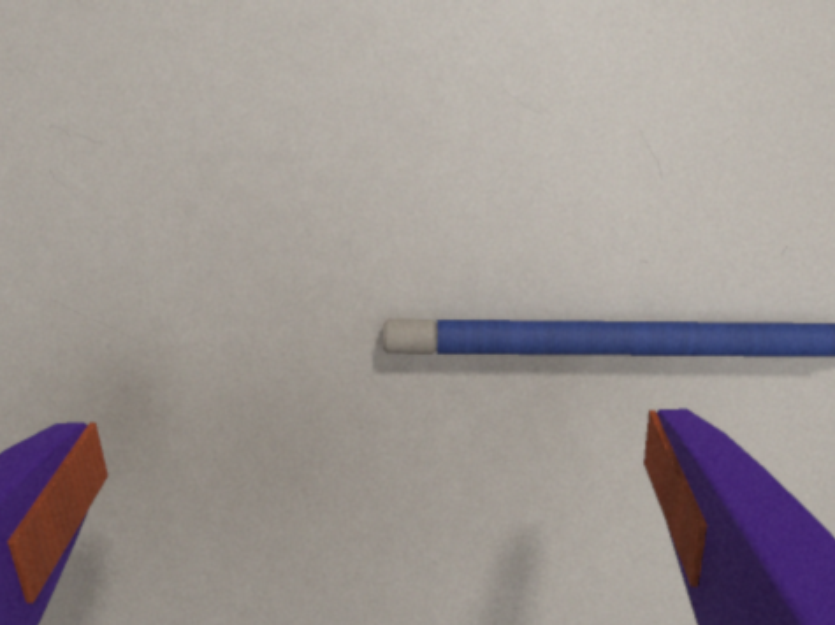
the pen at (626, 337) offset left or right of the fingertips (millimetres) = 57 right
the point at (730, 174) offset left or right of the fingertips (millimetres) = 79 right
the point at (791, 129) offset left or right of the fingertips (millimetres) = 92 right
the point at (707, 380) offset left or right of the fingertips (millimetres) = 80 right
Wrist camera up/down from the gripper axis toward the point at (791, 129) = up
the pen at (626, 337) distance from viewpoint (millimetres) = 197
